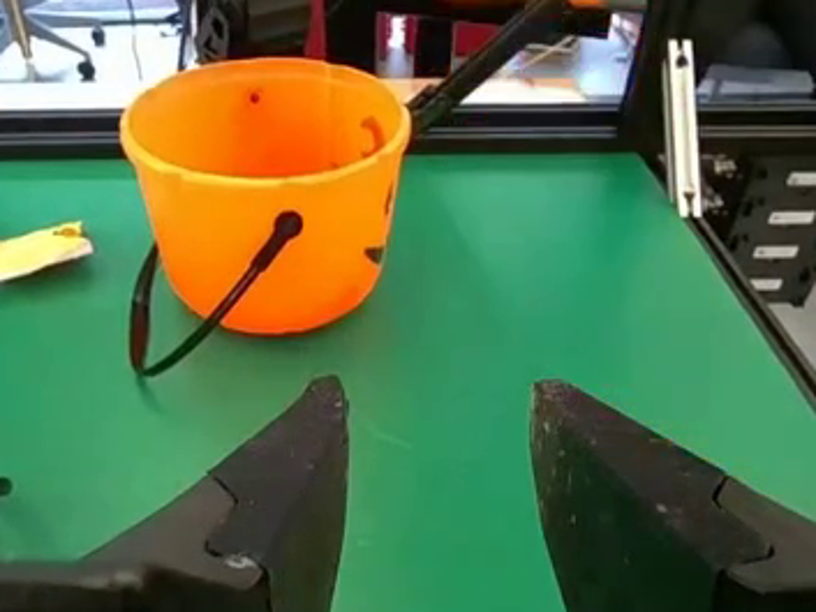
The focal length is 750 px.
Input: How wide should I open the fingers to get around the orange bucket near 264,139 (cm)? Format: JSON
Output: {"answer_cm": 14.8}
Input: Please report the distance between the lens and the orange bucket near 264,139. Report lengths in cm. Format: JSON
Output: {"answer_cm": 56.3}
